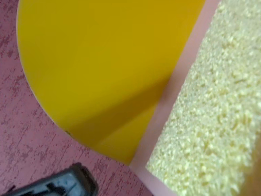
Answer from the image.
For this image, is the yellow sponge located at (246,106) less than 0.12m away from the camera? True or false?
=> true
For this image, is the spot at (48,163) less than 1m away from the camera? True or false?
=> true
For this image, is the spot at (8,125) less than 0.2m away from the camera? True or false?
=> false
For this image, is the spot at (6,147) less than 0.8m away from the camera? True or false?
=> true
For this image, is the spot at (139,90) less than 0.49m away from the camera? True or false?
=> true
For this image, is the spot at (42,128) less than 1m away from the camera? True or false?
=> true
